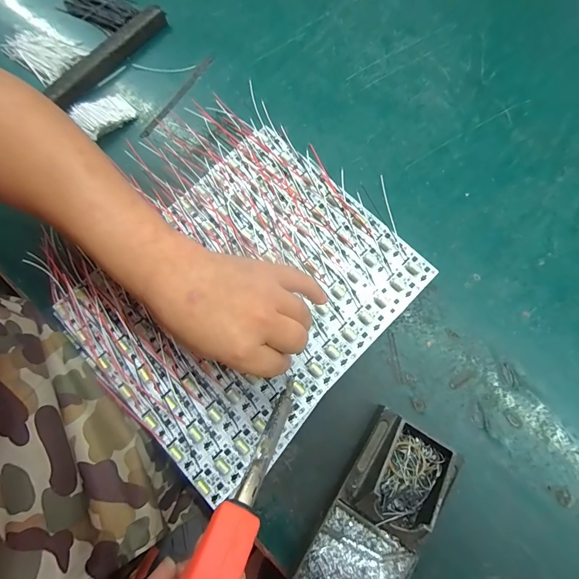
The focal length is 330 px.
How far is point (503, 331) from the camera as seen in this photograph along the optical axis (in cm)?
32.0

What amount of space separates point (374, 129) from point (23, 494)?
0.454 metres

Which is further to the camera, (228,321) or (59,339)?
(59,339)

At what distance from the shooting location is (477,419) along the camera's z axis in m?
0.301

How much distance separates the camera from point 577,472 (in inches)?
11.23

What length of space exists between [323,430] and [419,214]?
0.244m

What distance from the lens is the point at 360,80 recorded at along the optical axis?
407 millimetres

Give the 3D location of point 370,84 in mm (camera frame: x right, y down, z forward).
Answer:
(100, -253, 405)

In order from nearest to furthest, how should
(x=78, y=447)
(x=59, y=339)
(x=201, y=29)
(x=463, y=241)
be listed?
(x=78, y=447) → (x=59, y=339) → (x=463, y=241) → (x=201, y=29)

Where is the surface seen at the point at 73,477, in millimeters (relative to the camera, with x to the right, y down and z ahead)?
(-164, 142, 249)

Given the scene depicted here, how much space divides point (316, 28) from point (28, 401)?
517 millimetres

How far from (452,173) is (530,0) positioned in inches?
12.16

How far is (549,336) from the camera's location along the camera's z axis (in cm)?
31.7

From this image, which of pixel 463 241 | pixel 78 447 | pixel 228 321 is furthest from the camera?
pixel 463 241

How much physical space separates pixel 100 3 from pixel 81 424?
1.738 feet

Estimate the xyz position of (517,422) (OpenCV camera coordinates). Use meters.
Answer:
(0.207, 0.121, 0.299)

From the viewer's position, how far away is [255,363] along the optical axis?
9.05 inches

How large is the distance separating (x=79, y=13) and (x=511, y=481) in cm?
74.1

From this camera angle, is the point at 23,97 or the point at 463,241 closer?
the point at 23,97

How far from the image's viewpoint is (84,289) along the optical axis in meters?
0.325

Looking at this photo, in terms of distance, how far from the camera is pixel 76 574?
0.220 meters

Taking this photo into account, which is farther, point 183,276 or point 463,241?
point 463,241

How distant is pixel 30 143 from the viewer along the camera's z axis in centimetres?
22.7
